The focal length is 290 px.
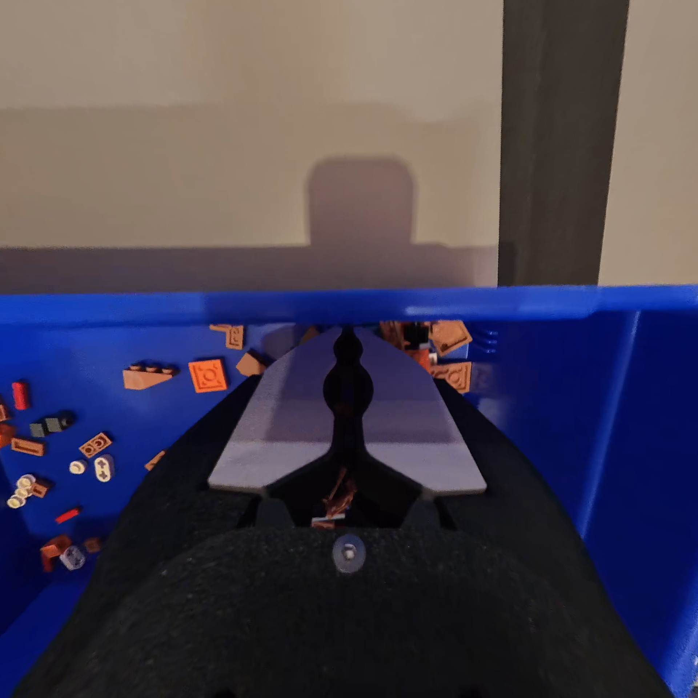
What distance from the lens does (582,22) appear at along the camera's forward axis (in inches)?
4.52

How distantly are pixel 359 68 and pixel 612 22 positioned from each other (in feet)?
0.33

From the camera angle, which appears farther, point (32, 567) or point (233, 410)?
point (32, 567)

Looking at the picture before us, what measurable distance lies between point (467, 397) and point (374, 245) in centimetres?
9.0

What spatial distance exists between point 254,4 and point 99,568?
0.604ft

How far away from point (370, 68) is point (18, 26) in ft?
0.46

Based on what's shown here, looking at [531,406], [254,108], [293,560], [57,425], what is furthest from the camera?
[57,425]

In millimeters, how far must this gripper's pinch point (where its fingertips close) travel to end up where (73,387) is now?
149

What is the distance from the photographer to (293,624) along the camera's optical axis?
1.66 inches

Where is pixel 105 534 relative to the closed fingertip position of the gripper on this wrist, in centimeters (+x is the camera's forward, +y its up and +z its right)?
(3.7, -12.3, -15.0)

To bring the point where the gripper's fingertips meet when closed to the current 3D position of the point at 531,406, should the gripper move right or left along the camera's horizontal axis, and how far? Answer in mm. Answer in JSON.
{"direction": "right", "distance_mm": 65}

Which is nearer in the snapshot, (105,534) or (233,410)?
(233,410)

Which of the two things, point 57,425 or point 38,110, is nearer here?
point 38,110

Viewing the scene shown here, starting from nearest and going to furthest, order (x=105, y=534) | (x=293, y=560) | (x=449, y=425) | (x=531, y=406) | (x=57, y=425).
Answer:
(x=293, y=560) → (x=449, y=425) → (x=531, y=406) → (x=57, y=425) → (x=105, y=534)

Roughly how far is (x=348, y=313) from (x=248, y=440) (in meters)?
0.05

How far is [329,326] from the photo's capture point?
14.5cm

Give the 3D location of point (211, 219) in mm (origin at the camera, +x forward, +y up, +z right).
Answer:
(136, 60, -64)

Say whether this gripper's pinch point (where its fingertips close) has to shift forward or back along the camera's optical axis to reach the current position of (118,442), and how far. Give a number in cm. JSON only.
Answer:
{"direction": "forward", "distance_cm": 2.0}

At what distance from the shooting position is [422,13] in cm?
11.5

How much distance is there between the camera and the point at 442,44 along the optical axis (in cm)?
11.7

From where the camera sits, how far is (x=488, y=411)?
0.435ft

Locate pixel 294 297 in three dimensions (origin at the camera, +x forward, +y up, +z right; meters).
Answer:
(0.045, 0.008, -0.008)

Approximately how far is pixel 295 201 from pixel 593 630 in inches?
6.11

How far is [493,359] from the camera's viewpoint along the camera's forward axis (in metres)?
0.13

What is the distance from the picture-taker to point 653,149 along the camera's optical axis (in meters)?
0.13

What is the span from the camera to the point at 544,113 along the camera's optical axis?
123 millimetres

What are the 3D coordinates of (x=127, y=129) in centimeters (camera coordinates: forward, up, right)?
(12.6, 9.5, -9.6)
